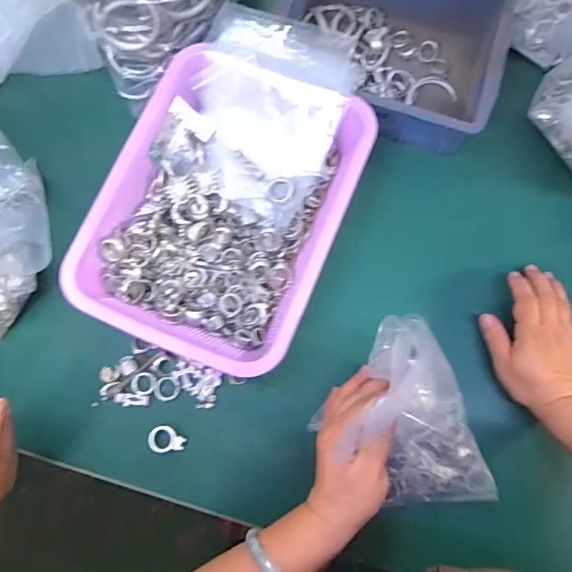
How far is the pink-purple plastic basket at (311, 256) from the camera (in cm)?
48.9
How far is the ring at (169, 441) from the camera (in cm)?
47.9
